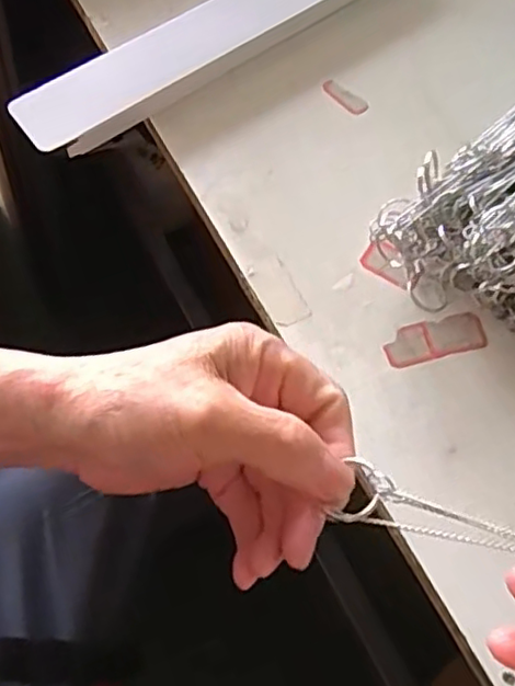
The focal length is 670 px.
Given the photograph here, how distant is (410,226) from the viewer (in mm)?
392

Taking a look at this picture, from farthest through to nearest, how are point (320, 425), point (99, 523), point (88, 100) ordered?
point (99, 523) → point (88, 100) → point (320, 425)

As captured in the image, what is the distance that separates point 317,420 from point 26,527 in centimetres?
27.3

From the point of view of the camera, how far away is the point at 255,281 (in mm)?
414

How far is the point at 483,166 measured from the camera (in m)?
0.40

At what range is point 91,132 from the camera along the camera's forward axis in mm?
423

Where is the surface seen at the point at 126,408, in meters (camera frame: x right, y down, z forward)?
(-0.050, 0.024, 0.256)

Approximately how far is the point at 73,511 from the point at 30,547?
3.7cm

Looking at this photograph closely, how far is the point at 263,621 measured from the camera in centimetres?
71.7

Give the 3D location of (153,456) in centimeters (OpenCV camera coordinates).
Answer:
(-4.0, 4.3, 26.1)

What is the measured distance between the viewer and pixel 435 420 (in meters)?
0.39

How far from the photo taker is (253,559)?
0.938ft

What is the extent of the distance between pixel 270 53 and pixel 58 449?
338mm

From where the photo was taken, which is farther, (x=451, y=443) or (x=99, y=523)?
(x=99, y=523)

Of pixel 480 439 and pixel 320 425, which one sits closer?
pixel 320 425

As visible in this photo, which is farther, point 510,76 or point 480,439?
point 510,76

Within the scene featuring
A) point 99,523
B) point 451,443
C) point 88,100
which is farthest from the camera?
point 99,523

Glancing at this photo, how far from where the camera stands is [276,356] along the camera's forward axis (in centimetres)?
28.8

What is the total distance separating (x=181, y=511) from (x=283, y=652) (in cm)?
17.1

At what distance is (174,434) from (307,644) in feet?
1.77

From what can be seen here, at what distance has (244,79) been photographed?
46.8cm

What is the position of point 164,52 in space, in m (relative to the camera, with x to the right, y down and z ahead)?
(-0.065, -0.203, 0.451)
